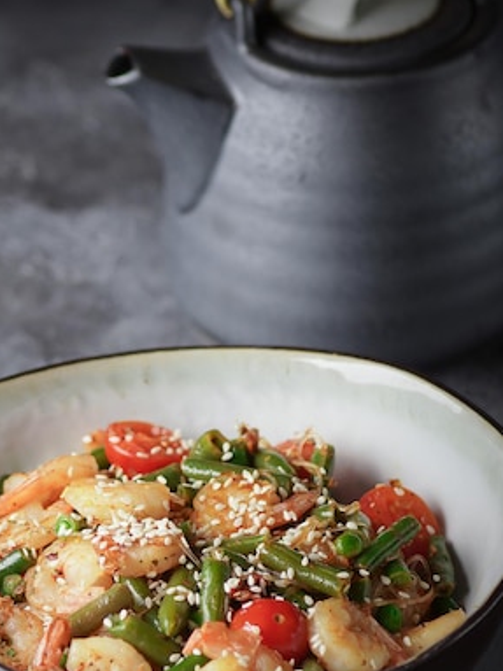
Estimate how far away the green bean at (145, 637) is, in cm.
74.1
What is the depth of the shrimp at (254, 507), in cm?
78.2
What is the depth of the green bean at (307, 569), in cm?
75.7
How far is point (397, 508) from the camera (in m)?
0.794
